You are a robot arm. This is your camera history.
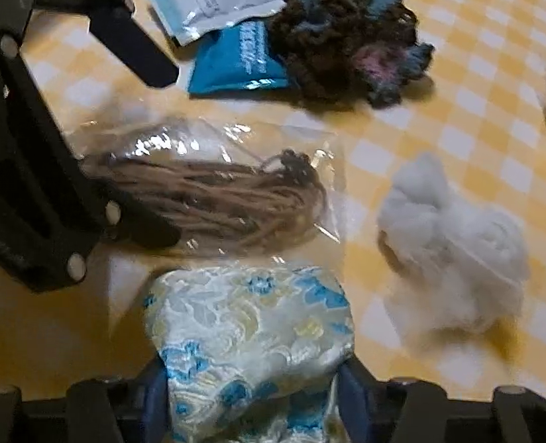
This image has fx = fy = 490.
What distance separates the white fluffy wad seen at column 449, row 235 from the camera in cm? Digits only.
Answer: 18.8
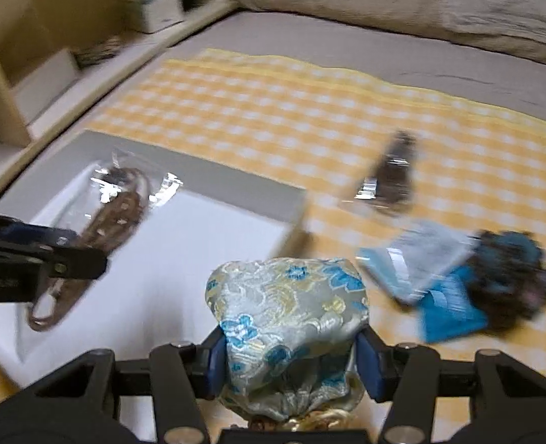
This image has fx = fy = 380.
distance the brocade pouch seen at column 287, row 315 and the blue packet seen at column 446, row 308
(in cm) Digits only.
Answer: 20.2
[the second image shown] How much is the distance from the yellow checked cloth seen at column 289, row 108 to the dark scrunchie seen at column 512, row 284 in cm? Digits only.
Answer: 38.2
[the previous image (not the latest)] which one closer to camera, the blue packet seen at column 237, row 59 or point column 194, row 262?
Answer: point column 194, row 262
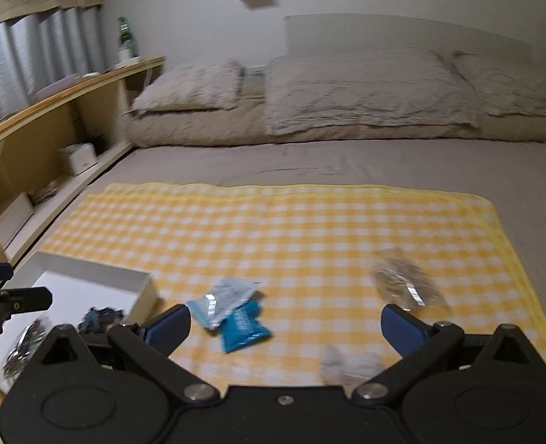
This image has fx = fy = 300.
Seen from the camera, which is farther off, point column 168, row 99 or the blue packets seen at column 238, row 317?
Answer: point column 168, row 99
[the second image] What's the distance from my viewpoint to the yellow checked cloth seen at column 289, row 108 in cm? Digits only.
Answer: 51.7
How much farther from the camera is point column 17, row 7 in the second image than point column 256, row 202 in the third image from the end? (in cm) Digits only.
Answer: 24.8
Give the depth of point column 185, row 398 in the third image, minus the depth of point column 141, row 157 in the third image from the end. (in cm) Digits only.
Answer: -17.5
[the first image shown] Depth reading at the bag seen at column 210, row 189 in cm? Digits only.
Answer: 22.0
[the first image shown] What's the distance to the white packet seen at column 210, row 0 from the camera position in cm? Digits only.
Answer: 27.3
